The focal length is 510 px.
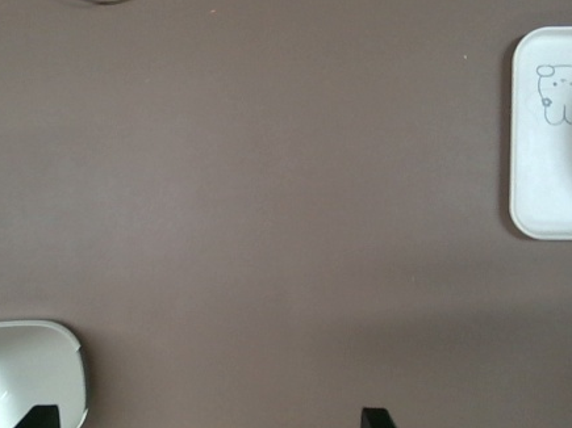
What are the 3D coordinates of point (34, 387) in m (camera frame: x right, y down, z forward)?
(-0.225, 0.156, 0.430)

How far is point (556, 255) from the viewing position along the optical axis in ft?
1.882

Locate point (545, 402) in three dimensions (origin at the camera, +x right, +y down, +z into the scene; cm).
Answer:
(28.1, 20.6, 56.4)

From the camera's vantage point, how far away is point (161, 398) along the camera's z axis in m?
0.548

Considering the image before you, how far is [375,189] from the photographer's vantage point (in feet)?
1.870

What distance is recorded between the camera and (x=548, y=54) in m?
0.582

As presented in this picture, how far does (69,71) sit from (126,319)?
28.8cm

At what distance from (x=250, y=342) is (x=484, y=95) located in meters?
0.371

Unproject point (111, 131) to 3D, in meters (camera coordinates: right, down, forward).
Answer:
(-0.196, -0.092, 0.563)

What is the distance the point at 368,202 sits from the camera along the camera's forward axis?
569 millimetres

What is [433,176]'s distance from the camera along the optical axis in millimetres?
573

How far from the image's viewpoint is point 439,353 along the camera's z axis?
22.14 inches

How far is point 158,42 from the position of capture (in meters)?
0.570

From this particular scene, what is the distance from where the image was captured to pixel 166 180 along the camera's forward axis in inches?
22.12

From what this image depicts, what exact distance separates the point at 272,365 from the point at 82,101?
0.365 metres

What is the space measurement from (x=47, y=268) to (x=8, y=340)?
108 mm

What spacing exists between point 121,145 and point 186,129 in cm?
7.5

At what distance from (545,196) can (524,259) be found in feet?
0.234
